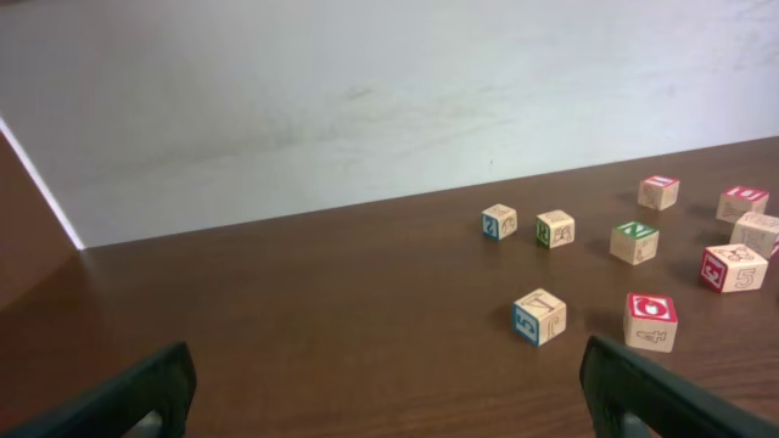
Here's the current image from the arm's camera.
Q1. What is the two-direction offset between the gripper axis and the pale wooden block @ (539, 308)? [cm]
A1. right by 12.2 centimeters / down by 13.4 centimeters

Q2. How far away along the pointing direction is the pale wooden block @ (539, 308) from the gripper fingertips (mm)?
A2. 186 millimeters

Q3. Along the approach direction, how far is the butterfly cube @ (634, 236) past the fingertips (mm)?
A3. 269 millimeters

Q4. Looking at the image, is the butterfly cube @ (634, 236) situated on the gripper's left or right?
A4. right

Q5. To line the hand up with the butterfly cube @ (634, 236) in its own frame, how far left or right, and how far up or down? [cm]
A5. right by 24.0 centimeters / down by 11.2 centimeters

